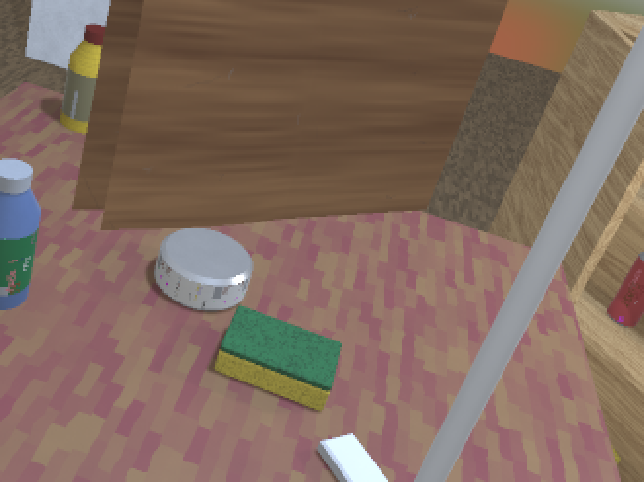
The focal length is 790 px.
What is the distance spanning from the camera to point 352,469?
0.578 meters

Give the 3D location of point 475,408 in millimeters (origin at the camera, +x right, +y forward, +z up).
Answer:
(86, 485, -96)

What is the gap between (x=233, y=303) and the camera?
697 mm

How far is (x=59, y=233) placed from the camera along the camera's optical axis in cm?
71.6

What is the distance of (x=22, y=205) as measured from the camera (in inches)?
22.48

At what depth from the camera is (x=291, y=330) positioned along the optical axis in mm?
660

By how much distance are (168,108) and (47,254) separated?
49.0cm

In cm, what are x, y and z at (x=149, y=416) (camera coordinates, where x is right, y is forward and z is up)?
(-12.5, 57.0, -12.6)

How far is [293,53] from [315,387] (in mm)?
407

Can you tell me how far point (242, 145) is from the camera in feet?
0.861

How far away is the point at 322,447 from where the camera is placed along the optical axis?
59.0cm

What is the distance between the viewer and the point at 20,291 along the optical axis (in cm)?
61.1

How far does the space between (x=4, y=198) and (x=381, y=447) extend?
0.338m
